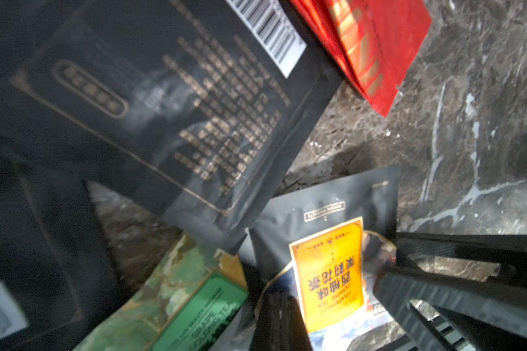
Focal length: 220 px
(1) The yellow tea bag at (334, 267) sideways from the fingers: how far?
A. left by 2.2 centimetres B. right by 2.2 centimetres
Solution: B
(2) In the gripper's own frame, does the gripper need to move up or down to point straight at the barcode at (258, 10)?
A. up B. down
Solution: A
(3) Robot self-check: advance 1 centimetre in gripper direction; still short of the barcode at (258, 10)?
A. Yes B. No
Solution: A
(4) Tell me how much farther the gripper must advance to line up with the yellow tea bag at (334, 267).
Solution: 0.9 centimetres
